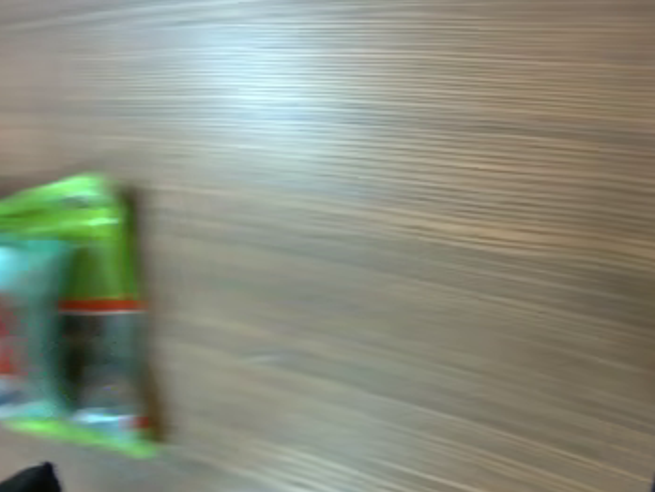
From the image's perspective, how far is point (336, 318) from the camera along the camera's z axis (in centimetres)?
31.5

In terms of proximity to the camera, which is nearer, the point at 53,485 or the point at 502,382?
the point at 53,485

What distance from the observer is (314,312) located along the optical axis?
0.321 m

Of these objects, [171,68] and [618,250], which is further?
[171,68]

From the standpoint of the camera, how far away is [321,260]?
31.4cm

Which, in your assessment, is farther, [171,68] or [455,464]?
[171,68]

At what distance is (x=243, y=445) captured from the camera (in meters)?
0.358

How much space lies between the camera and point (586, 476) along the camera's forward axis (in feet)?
0.869

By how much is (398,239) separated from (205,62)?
14.2 centimetres

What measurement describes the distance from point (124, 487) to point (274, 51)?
0.997ft

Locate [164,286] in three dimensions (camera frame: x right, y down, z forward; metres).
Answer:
(-0.097, 0.025, 0.368)

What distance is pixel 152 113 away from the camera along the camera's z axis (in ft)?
1.157

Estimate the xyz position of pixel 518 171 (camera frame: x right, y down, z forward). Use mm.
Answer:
(83, -32, 261)

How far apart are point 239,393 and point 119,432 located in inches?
3.44

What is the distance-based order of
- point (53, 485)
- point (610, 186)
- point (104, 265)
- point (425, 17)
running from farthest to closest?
point (104, 265) > point (425, 17) > point (610, 186) > point (53, 485)

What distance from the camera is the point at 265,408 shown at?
0.345m

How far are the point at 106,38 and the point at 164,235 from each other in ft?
0.386

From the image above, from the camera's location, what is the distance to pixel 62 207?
0.373m

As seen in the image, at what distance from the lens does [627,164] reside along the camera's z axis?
24.1cm

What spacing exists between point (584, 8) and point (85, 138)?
11.32 inches

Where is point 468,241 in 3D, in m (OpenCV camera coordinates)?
(0.064, -0.002, 0.276)

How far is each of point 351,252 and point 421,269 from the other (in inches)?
1.46

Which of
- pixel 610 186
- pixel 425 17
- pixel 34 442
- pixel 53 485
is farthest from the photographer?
pixel 34 442
